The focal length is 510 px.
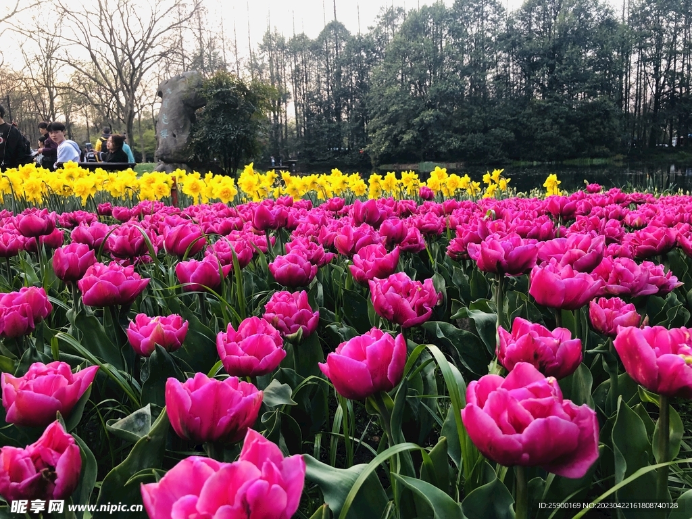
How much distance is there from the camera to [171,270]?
4.97ft

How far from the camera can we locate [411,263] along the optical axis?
1673 millimetres

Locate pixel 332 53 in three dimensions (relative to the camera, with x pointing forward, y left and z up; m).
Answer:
(34.88, 0.89, 13.95)

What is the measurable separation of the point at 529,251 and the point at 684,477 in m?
0.45

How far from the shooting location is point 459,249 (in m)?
1.49

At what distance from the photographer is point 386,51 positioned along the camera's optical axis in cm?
2967

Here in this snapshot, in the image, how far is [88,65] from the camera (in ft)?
83.1

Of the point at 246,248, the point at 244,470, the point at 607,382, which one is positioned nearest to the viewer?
the point at 244,470

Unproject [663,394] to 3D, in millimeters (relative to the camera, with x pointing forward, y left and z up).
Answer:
(580, -357, -152)

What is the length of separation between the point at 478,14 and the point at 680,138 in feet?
47.0

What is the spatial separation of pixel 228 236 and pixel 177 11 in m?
22.5

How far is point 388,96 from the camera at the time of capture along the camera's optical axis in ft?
90.4

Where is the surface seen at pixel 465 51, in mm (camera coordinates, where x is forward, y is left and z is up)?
(29344, -6802, 11850)

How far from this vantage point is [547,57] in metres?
28.0

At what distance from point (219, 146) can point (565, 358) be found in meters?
16.9

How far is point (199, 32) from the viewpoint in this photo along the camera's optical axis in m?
22.6

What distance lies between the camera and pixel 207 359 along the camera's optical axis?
1.07 meters

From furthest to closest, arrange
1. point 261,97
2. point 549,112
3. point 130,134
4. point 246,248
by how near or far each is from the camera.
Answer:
1. point 549,112
2. point 130,134
3. point 261,97
4. point 246,248

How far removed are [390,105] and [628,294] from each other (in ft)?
91.8

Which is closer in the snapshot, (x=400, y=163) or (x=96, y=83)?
(x=96, y=83)

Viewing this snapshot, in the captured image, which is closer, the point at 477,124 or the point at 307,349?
the point at 307,349

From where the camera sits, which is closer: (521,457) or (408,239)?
(521,457)

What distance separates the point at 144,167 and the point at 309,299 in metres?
19.7
